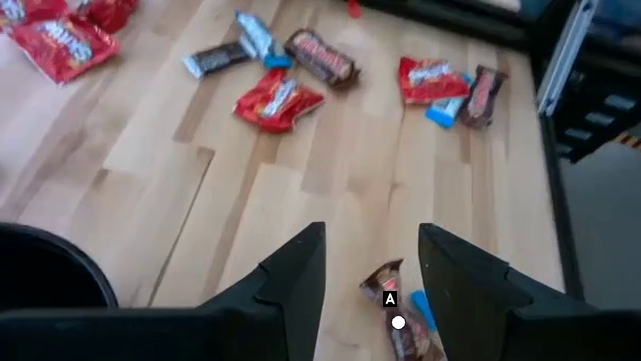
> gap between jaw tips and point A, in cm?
19.3
